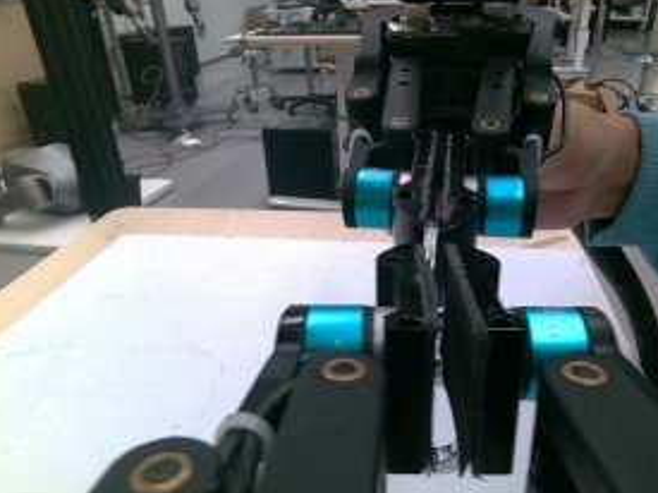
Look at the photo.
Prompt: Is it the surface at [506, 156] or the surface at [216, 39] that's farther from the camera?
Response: the surface at [216, 39]

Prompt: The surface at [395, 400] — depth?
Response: 7.9 cm

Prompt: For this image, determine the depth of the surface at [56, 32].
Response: 122.4 cm

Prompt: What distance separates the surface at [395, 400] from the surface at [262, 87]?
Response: 437.4 cm

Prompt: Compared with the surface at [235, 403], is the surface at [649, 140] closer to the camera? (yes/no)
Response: yes

